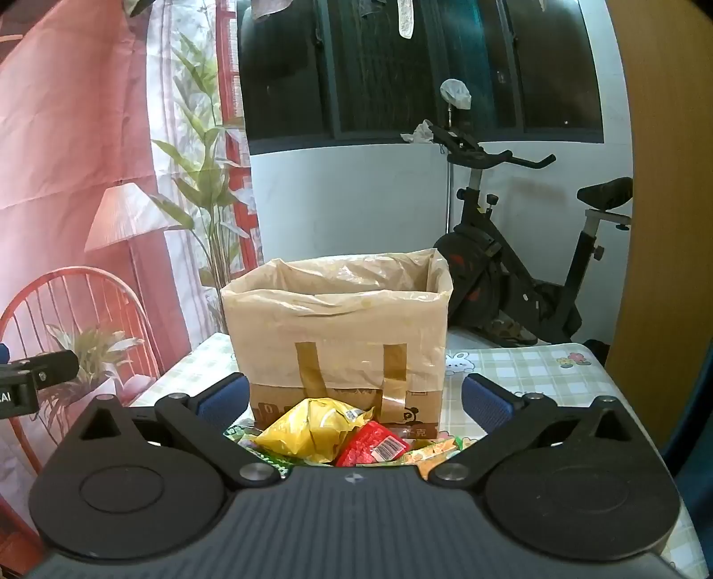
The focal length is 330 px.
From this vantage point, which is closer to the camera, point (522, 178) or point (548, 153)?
point (548, 153)

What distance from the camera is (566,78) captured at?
1018 millimetres

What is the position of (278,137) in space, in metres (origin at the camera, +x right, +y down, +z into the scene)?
(-0.342, -0.721, 1.384)

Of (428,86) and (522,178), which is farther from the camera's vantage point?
(428,86)

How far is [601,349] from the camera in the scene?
1142mm

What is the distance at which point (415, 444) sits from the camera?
42.1 centimetres

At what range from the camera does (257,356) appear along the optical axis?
1.420 feet

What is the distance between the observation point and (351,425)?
34.3 centimetres

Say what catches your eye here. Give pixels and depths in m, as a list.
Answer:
- box (339,334): 0.391 m

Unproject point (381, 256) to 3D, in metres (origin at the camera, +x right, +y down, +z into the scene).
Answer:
(0.048, -0.063, 0.555)

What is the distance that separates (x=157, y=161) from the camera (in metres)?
0.63

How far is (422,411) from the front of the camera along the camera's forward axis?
413 mm

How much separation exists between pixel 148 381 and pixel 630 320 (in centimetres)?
116.5

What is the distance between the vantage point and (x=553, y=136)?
1209 millimetres

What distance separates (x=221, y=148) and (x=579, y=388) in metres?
1.03

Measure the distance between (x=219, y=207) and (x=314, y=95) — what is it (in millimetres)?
964

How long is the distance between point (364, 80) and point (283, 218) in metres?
0.92

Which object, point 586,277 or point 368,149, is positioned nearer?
point 586,277
